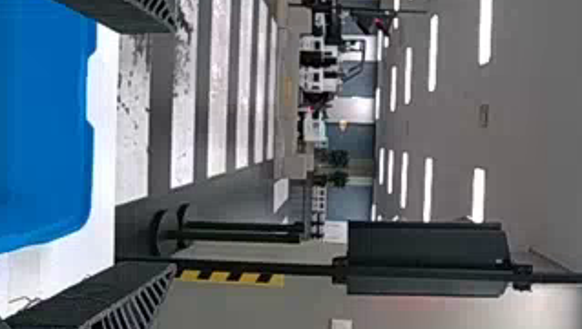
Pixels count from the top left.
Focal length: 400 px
i need the depth for the spot at [99, 119]
Report lengths in feet. Round it.
2 feet

How much is the distance from the spot at [152, 130] to the blue bin at [39, 123] in feet? Round it.
7 feet

Which one is farther, camera-wise: the blue bin at [39, 123] or the spot at [444, 251]?
the spot at [444, 251]

From this vantage point, how far off is the spot at [431, 74] in feet? Round it.
21 feet

So how far away from us is the spot at [533, 306] in this picture in feet? Round it.
8 feet

Find out if the spot at [152, 130] is farther than 5.6 feet from the camera
yes

How far from the camera would you say the spot at [258, 74] is in feet? Round it.
17 feet

32 feet — is the spot at [374, 84] closer than that to the camera?
no

